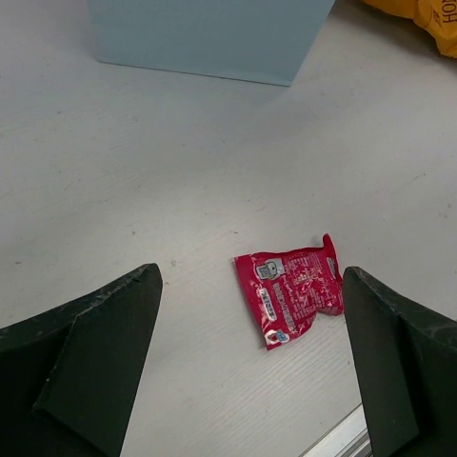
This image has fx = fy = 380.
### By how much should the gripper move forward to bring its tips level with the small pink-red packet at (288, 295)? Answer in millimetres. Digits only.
93

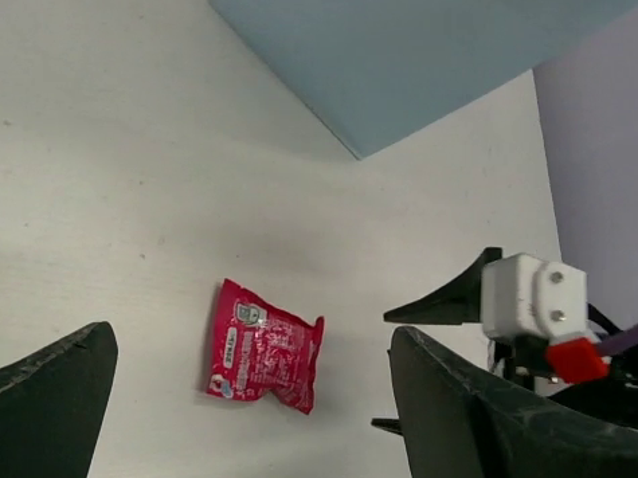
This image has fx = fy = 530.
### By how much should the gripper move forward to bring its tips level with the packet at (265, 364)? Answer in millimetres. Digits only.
121

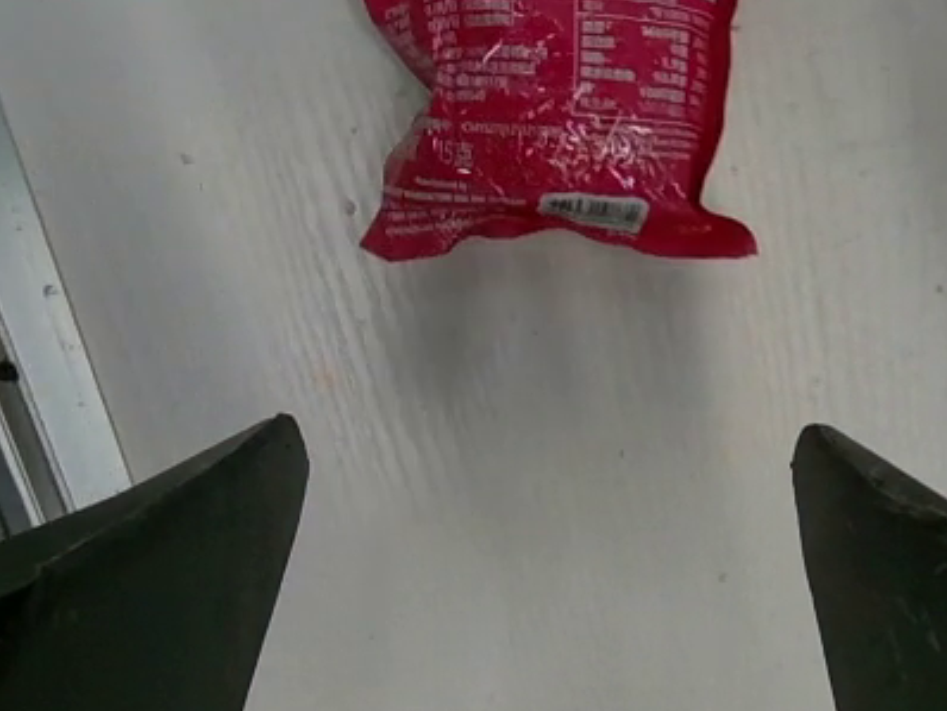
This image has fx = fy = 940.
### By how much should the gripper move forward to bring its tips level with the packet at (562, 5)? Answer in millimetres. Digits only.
84

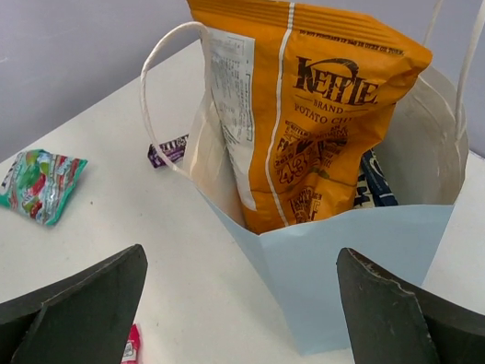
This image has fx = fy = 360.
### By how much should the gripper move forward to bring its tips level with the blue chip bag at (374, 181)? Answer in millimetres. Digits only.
140

